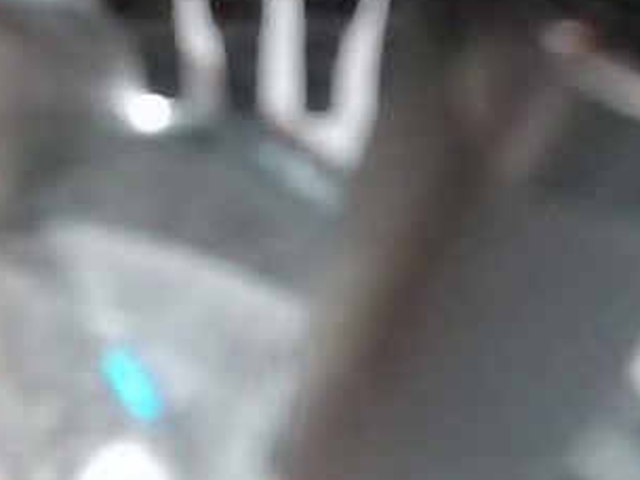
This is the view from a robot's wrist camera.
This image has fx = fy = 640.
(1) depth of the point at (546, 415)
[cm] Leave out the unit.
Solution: 7.7
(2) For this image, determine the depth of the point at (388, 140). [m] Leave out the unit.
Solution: 0.067
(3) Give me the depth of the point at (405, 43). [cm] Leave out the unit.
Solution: 6.3
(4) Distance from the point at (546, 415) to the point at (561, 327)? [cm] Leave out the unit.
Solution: 1.6
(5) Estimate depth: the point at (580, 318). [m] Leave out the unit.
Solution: 0.064
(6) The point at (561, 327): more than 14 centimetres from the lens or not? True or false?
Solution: False.
